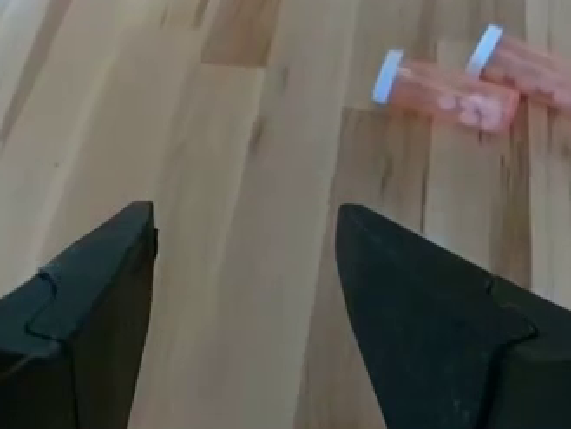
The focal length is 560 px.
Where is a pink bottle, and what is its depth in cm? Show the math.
Pixel: (450, 96)
Endpoints: (378, 74), (515, 110)
Apparent span = √((515 − 378)² + (110 − 74)²) = 142 px
True span ≈ 6.5 cm
Depth = focal length × true span ÷ apparent span = 560 × 6.5 ÷ 142 = 25.6 cm
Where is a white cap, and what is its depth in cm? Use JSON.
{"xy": [492, 35], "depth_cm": 26.5}
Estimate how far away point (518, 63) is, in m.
0.272
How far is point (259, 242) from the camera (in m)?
0.262
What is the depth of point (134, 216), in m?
0.098
